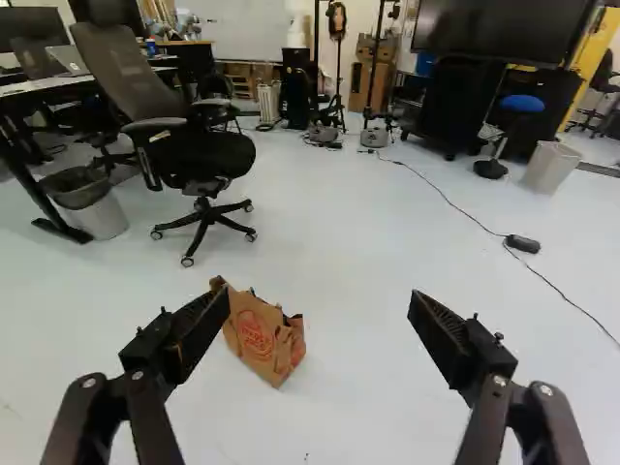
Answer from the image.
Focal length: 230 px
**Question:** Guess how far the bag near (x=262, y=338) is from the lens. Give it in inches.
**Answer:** Around 32.4 inches.

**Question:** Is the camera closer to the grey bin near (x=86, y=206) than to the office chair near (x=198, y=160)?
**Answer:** No

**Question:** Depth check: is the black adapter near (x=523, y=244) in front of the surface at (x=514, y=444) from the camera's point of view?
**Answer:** No

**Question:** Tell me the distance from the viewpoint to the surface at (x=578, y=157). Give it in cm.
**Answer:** Close to 176.0 centimeters.

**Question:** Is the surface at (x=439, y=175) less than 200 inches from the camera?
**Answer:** Yes

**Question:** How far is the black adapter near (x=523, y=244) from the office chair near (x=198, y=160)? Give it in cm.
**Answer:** approx 193.0 centimeters

